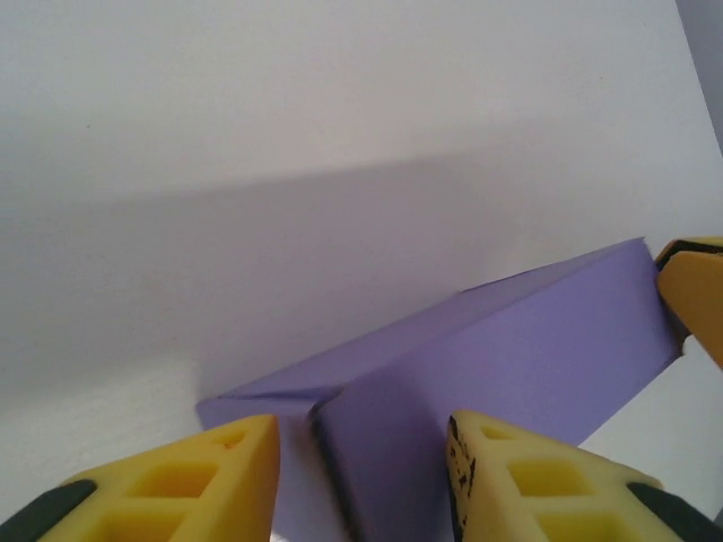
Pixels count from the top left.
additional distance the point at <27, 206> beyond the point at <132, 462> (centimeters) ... 8
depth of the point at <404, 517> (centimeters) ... 9
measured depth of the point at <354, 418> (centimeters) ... 9
